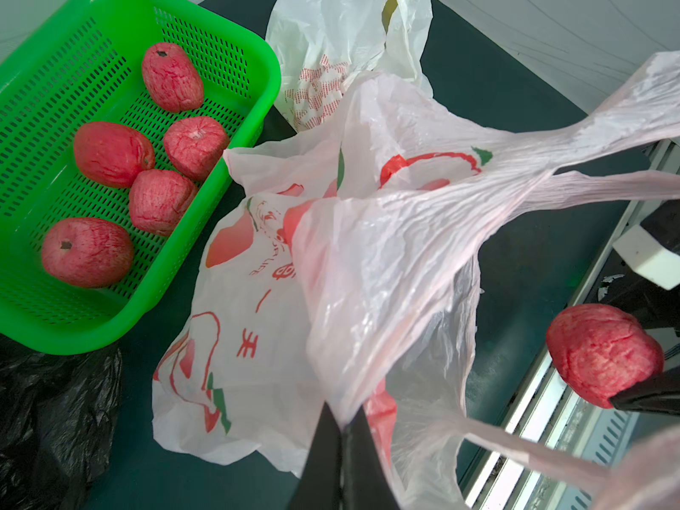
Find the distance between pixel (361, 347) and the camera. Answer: 0.078 m
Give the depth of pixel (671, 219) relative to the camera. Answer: 0.180 m
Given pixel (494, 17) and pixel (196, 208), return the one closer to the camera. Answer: pixel (196, 208)
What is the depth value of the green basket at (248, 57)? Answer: 0.349 m
